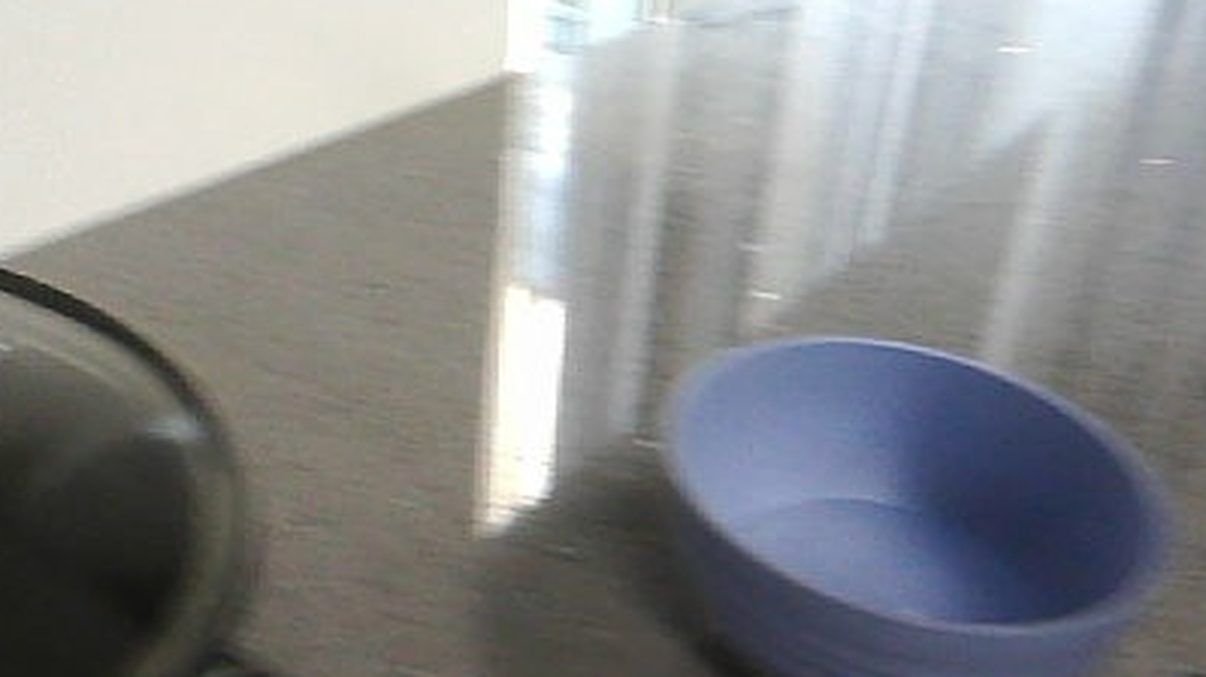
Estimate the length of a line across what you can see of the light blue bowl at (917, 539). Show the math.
Actual span ≈ 13.5 cm
Edge pixels: (677, 508), (1158, 577)
Span in pixels = √((1158 − 677)² + (577 − 508)²) = 486 px
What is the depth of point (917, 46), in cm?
99.0
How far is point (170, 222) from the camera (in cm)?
62.5
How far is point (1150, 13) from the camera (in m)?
1.145
